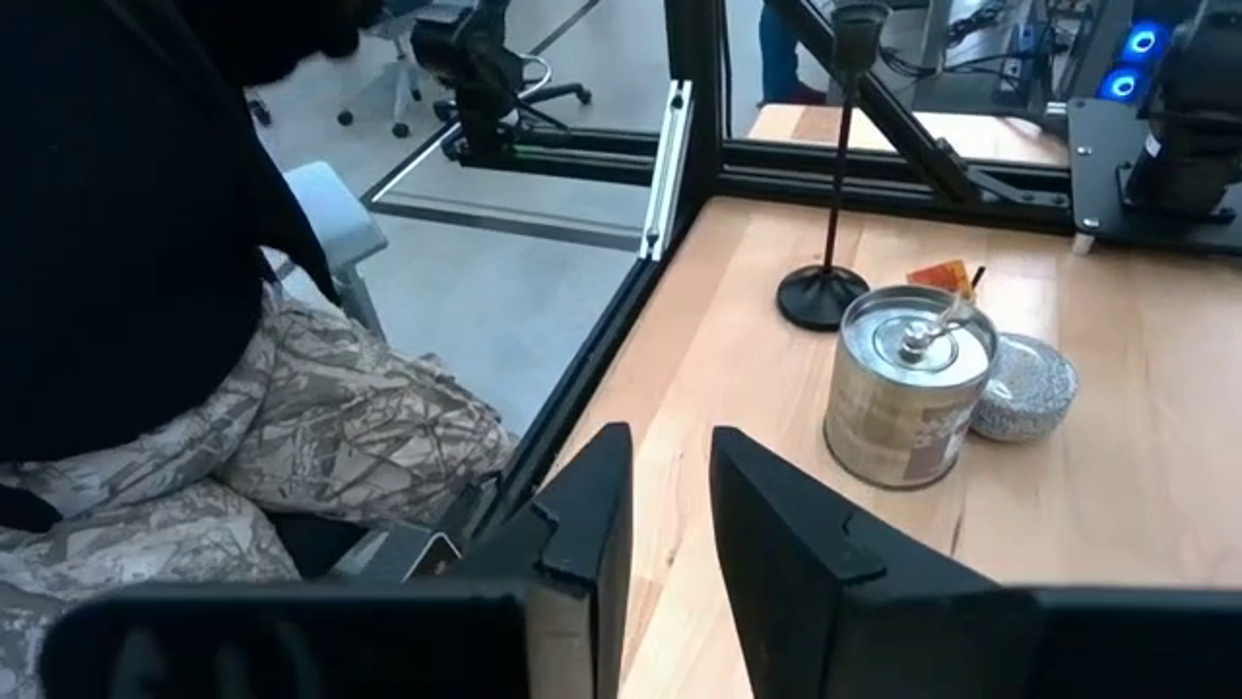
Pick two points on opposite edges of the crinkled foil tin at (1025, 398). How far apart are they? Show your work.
Actual size ≈ 6.3 cm
Edge pixels: (1012, 442), (1043, 340)
Apparent size = √((1043 - 1012)² + (442 - 340)²) = 107 px
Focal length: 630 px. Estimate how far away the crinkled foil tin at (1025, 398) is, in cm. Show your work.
Distance from the camera = focal length × actual size / apparent size = 630 × 6.3 / 107 = 37.1 cm
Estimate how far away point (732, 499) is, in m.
0.09
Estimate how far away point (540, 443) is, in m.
0.41
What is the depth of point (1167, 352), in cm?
39.4
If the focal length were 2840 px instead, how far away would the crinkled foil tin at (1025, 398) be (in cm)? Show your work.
Distance from the camera = focal length × actual size / apparent size = 2840 × 6.3 / 107 = 167.2 cm
